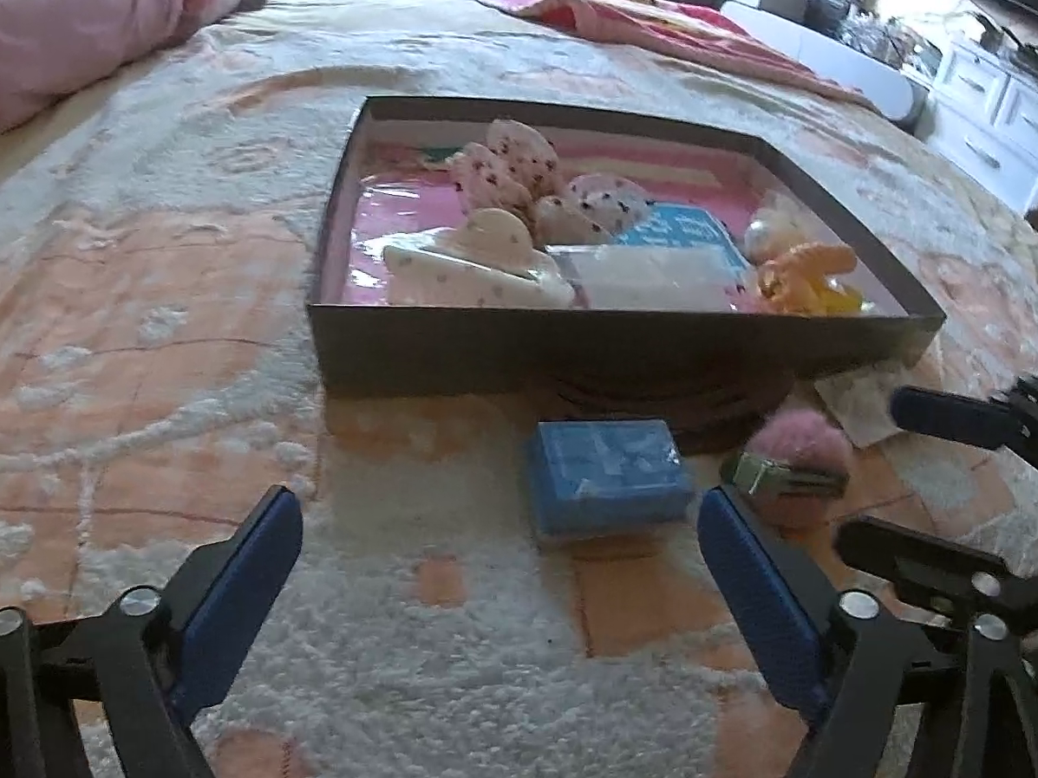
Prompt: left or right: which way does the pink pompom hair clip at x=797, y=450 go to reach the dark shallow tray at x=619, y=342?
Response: left

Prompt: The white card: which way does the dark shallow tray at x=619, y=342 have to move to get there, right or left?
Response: right

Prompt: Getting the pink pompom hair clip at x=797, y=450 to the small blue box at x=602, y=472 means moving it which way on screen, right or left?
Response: left

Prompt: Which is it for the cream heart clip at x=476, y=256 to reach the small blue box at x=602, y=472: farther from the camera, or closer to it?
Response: closer

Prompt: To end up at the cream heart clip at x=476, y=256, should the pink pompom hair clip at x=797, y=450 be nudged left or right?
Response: left

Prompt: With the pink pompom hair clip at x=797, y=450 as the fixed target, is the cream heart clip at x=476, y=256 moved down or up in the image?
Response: down

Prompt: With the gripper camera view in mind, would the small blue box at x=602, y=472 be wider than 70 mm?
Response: No.

